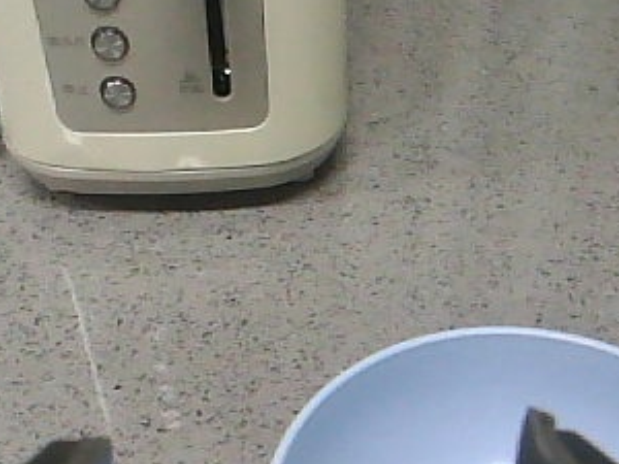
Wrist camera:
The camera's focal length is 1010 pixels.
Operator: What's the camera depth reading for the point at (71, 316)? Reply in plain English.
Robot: Roughly 38.7 centimeters.
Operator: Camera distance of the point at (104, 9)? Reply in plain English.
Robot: 37.1 centimeters, roughly.
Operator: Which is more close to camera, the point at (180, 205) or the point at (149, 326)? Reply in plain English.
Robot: That's the point at (149, 326).
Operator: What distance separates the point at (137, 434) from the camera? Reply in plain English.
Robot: Maybe 34.1 centimeters.
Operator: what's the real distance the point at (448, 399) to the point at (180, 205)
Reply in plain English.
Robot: roughly 18.3 centimeters
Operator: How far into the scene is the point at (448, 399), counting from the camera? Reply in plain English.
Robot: 29.8 centimeters or so.
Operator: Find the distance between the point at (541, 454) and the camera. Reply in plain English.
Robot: The camera is 10.8 centimeters from the point at (541, 454).
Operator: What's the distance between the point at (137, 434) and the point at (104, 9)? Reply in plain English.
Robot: Looks like 15.3 centimeters.
